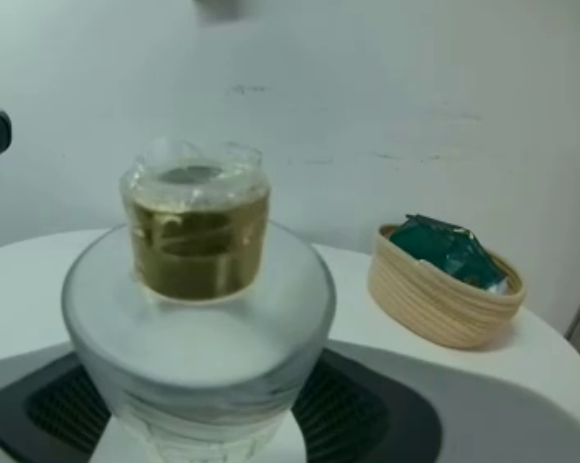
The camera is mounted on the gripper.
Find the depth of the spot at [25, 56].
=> Approximately 379 millimeters
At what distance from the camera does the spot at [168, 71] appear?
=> Approximately 440 millimeters
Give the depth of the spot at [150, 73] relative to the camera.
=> Approximately 439 millimeters
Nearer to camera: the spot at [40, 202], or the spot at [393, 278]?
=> The spot at [393, 278]
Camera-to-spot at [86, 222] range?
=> Approximately 600 millimeters
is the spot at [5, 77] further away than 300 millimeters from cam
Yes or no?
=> Yes
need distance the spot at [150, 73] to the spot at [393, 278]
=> Approximately 626 millimeters
